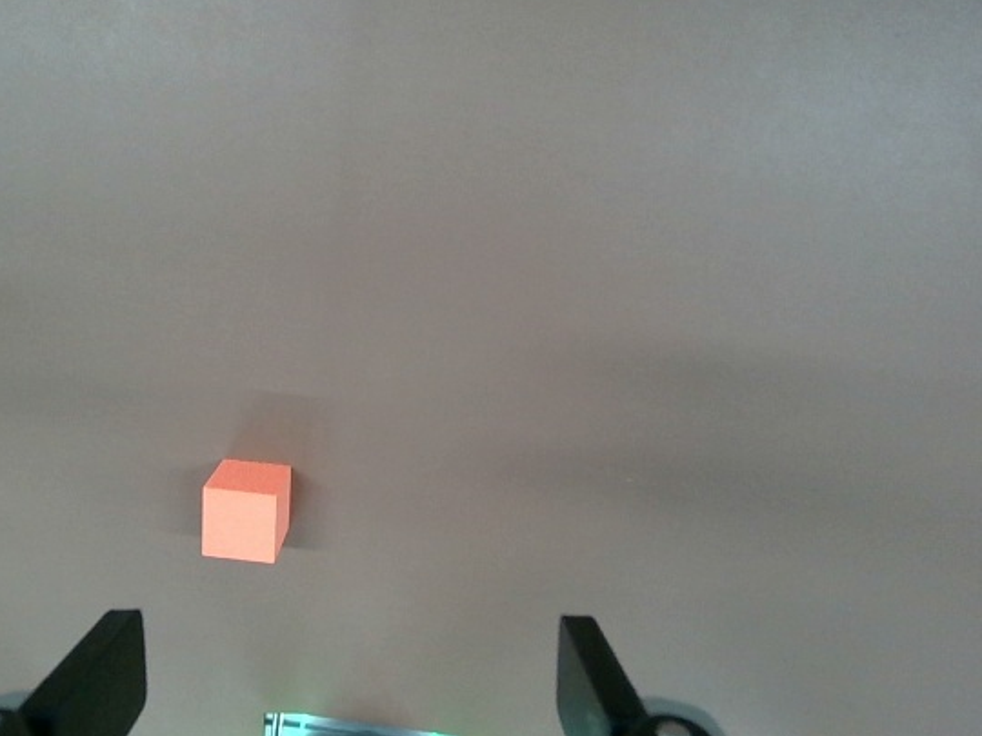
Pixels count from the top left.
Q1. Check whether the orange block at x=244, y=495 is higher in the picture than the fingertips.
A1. Yes.

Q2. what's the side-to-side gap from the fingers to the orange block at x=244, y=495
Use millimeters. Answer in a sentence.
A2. Lining my fingers up with the orange block at x=244, y=495 takes a sideways move of 114 mm left.

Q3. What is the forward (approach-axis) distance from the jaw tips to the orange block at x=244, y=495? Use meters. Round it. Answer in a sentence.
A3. In the gripper's forward direction, the gap from the tips to the orange block at x=244, y=495 measures 0.39 m.

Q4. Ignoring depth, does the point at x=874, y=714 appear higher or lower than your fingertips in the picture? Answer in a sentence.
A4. In the picture, the point at x=874, y=714 appears lower than the fingertips.

